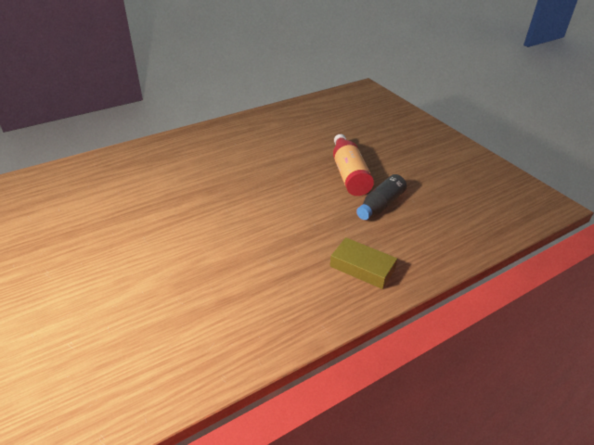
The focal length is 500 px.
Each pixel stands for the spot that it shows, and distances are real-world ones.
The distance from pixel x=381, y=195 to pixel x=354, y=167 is 9.9 centimeters.
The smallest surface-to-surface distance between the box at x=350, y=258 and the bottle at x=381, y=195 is 9.0 centimeters.
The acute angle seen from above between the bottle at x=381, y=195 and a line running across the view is 51 deg.
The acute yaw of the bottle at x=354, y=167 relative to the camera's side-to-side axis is 80 deg.
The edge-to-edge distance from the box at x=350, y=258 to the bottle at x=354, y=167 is 17.0 centimeters.
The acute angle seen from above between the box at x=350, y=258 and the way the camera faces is 60 deg.
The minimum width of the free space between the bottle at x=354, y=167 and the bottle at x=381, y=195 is 1.2 centimeters.
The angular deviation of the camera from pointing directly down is 50 deg.
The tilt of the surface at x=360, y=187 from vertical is 0 deg.
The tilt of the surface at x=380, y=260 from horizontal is 0 deg.
